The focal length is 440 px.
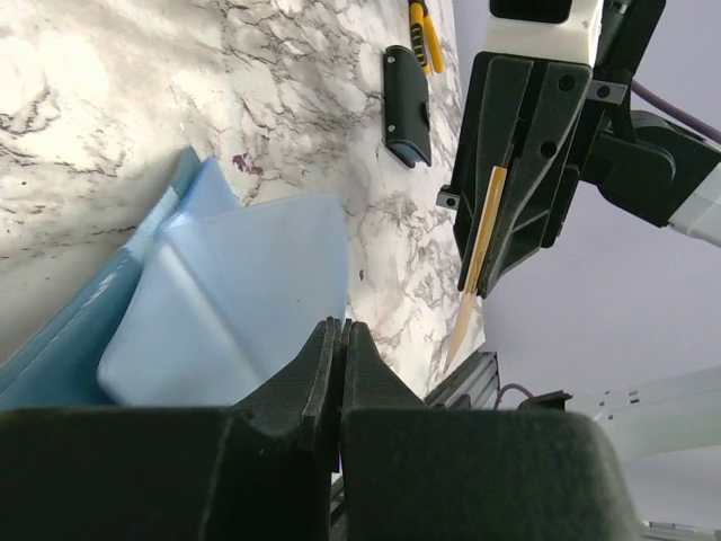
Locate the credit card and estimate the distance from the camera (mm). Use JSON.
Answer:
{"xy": [483, 241], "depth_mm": 213}

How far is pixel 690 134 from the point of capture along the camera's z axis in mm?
289

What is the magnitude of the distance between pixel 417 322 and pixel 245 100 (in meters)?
0.298

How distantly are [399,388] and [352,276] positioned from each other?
0.263 meters

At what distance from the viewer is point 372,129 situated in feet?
1.340

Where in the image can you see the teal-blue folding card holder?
(238, 293)

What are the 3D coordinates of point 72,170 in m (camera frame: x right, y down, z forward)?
(-0.107, -0.039, 0.160)

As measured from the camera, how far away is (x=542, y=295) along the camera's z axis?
0.753 metres

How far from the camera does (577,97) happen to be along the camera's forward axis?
21.5 cm

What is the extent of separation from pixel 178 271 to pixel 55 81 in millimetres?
80

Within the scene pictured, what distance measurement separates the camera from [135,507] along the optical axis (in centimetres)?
2.9

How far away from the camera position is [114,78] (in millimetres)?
178

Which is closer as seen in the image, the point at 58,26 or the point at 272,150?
the point at 58,26

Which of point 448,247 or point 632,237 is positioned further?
point 632,237

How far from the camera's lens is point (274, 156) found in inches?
10.66

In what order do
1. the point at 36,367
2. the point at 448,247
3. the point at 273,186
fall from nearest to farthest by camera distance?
the point at 36,367, the point at 273,186, the point at 448,247

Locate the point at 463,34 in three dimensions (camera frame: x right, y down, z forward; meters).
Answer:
(0.177, -0.431, 0.781)

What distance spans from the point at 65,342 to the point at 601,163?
1.012ft

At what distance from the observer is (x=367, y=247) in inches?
14.92
